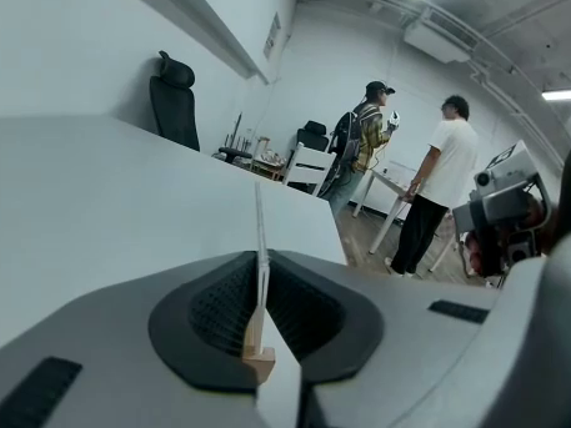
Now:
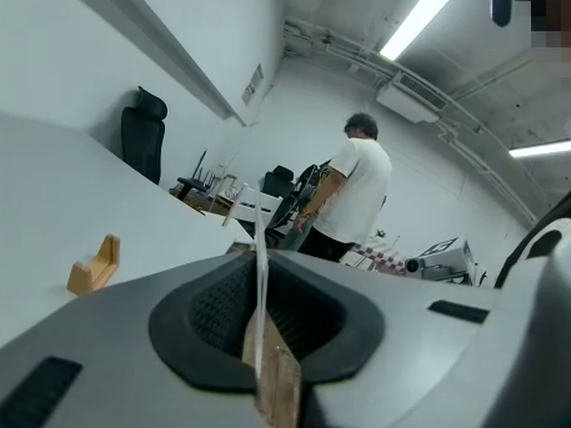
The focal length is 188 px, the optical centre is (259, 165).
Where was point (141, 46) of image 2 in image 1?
[154, 5]
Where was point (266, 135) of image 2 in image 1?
[292, 90]
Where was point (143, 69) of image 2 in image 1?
[161, 32]
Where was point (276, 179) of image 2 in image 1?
[309, 135]
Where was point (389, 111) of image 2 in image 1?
[418, 51]
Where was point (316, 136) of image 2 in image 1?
[345, 85]
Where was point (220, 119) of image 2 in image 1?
[243, 79]
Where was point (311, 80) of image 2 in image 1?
[331, 25]
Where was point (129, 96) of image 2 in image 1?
[151, 65]
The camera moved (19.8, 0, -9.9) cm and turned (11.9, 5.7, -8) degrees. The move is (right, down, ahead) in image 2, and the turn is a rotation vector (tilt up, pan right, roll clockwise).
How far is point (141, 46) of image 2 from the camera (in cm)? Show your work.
In image 1: (154, 5)
Lens distortion: too large to triangulate
Depth by eye ≈ 85.4 cm
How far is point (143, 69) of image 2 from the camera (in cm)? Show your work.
In image 1: (161, 32)
Lens distortion: too large to triangulate
Depth by eye ≈ 94.7 cm
